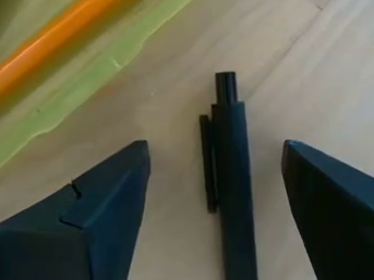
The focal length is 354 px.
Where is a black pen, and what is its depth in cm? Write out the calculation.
Position in the image: (232, 181)
Edges: (205, 182), (250, 178)
Span in the image = √((250 − 205)² + (182 − 178)²) = 45 px
Real span ≈ 1.2 cm
Depth = focal length × real span / span in the image = 354 × 1.2 / 45 = 9.4 cm
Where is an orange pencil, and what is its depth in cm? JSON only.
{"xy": [49, 38], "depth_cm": 8.7}
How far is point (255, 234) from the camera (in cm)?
9.9
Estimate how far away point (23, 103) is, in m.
0.10
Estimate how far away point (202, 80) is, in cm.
9.6
